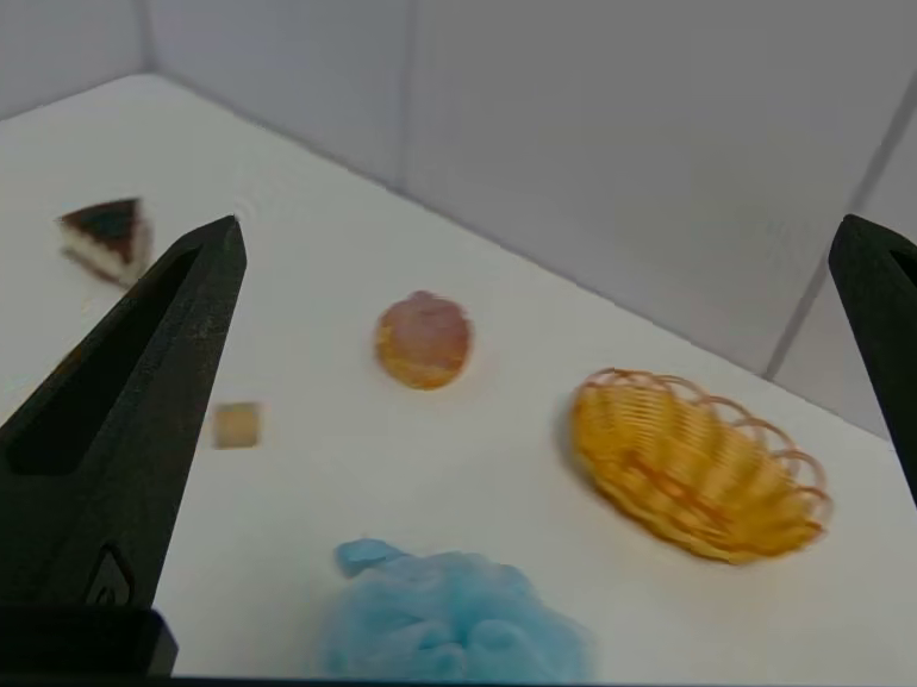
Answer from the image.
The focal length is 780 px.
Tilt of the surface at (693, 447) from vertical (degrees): 75
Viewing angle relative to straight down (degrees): 45
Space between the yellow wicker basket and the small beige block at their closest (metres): 0.223
